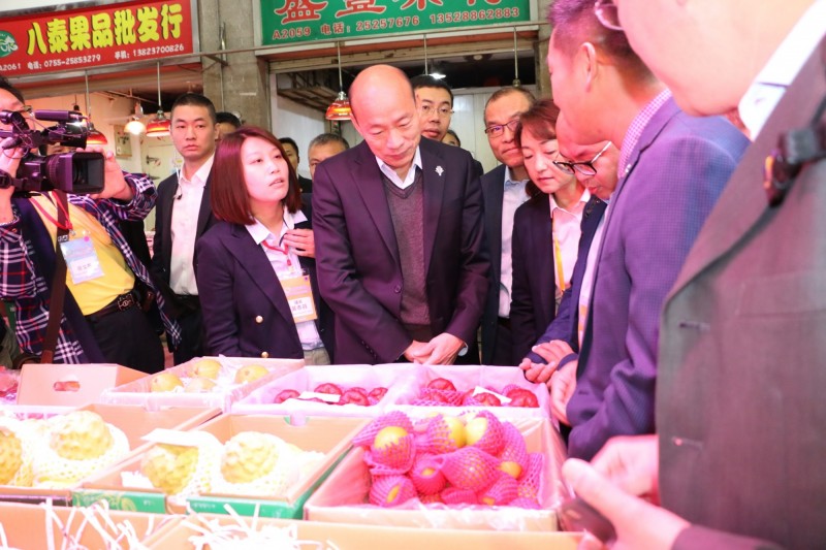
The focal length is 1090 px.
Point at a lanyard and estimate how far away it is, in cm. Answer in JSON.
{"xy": [559, 264], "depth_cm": 355.5}
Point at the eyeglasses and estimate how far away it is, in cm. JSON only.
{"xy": [581, 165], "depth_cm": 282.4}
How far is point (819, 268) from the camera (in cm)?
146.1
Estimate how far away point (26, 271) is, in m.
3.372
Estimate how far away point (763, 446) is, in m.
1.511
